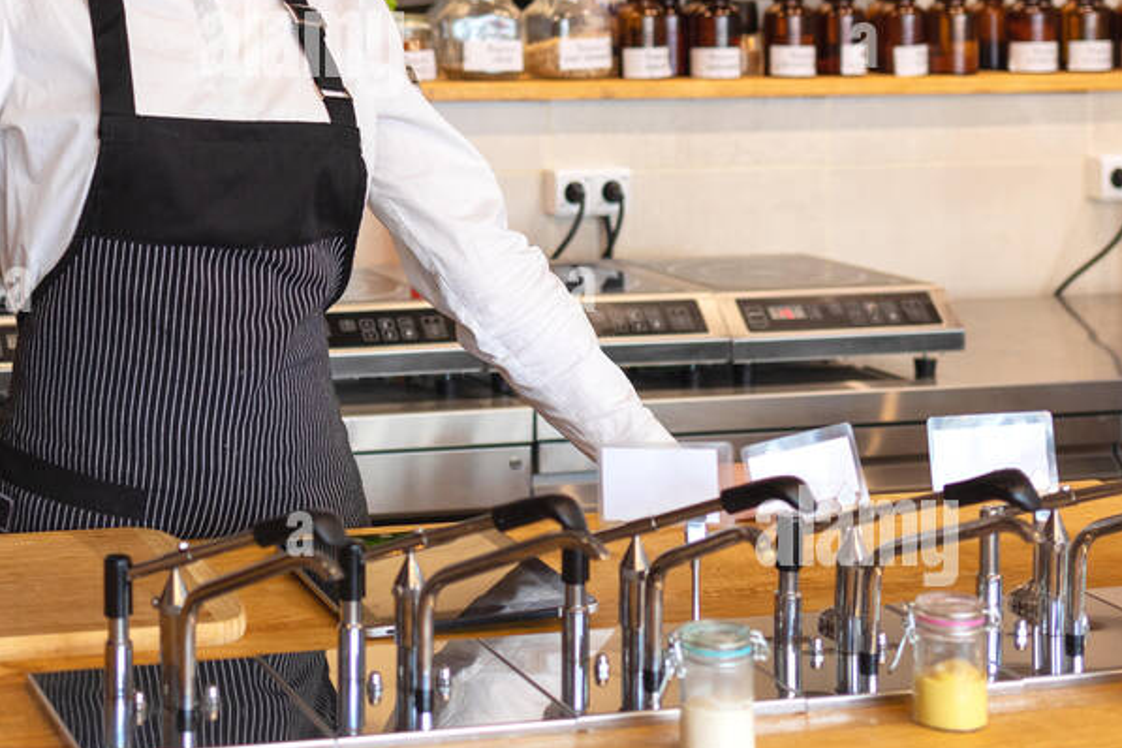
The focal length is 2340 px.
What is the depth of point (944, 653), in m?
1.560
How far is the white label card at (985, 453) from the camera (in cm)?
179.3
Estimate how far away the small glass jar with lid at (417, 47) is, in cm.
392.6
